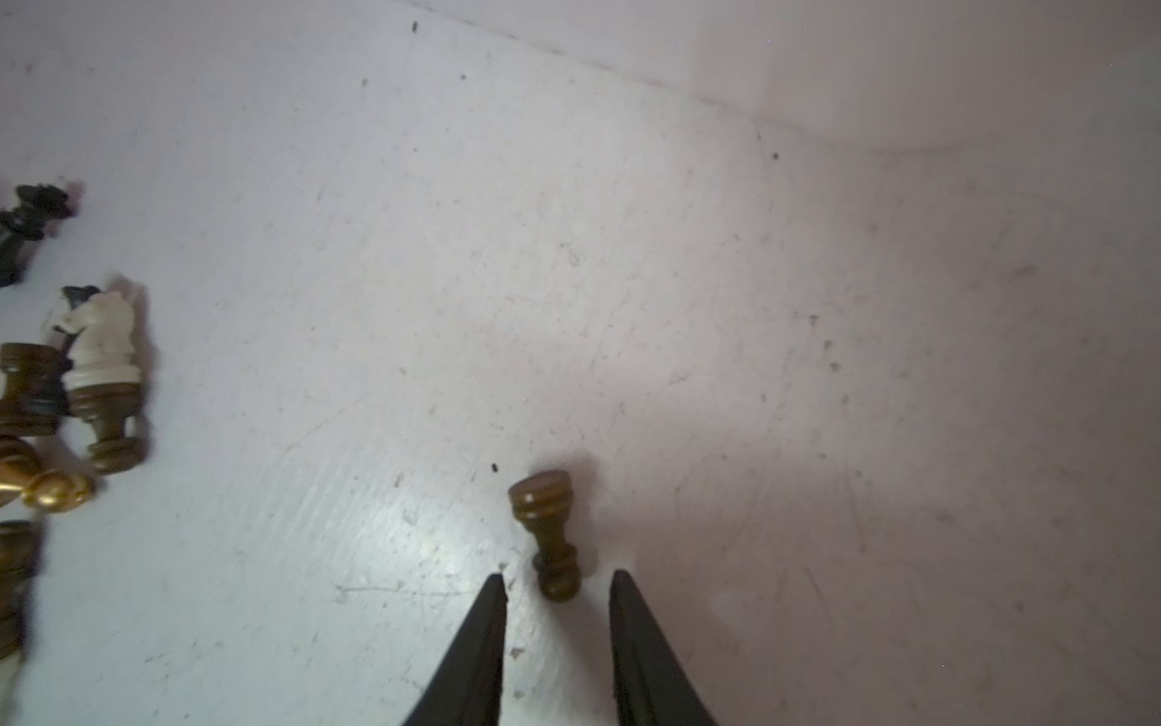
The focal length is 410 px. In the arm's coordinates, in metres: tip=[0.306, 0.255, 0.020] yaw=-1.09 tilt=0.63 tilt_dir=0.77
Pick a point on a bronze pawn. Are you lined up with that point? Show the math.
Bronze pawn: pixel (550, 535)
Going straight down, the gripper lands at: (567, 583)
Gap right in the image ≈ -0.004 m
Gap up in the image ≈ 0.012 m
Image right, in the arm's axes = (cos(yaw), sin(yaw)) = (cos(-1.09), sin(-1.09)) = (0.462, -0.887)
Image up, in the arm's axes = (-sin(yaw), cos(yaw)) = (0.887, 0.462)
Move = gap right × image right + gap up × image up = -0.004 × (0.462, -0.887) + 0.012 × (0.887, 0.462) = (0.009, 0.009) m
New position = tip + move = (0.306, 0.255) + (0.009, 0.009) = (0.315, 0.264) m
Length of the move = √(0.009² + 0.009²) = 0.013 m
Lined up (within 0.02 m)? 0.013 < 0.02, so yes
